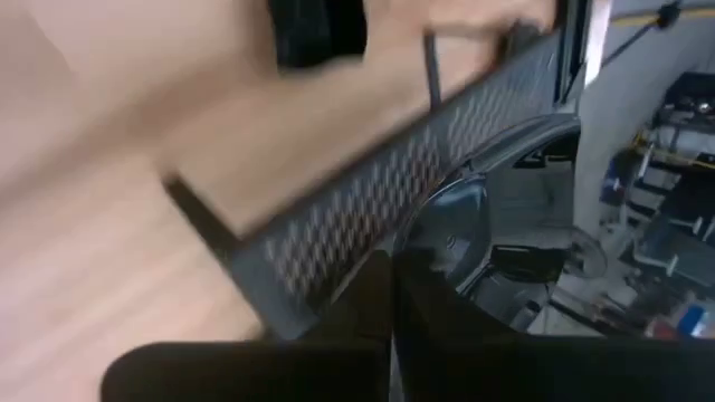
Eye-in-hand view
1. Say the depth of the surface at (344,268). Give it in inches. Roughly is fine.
It's 10 in away.
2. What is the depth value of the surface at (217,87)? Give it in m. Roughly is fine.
Its depth is about 0.28 m.
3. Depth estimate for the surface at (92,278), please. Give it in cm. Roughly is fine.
I'd say 28 cm.
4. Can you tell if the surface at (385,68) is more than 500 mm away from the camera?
nope
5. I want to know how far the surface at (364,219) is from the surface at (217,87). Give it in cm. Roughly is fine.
Roughly 16 cm.
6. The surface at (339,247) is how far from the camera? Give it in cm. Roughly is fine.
Depth: 24 cm.
